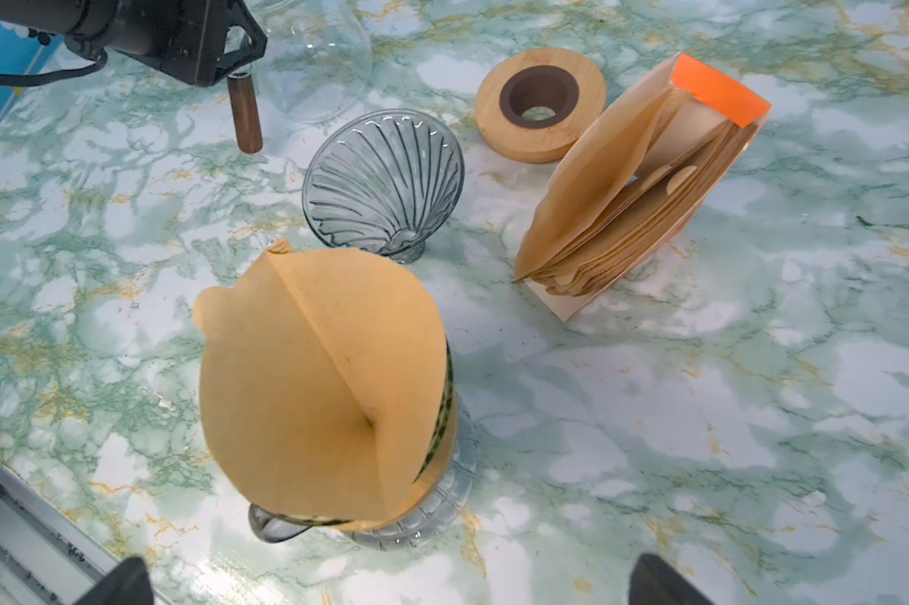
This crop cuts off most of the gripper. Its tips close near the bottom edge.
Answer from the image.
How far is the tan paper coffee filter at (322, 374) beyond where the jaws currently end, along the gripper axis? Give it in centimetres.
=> about 12.4 cm
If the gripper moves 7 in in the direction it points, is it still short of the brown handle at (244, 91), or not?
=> yes
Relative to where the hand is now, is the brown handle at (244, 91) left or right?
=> left
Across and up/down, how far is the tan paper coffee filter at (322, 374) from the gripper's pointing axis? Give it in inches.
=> 1.1 in to the left, 1.6 in down
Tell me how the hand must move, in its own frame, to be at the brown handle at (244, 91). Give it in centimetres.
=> 11.6 cm to the left, 5.3 cm up, 37.3 cm forward
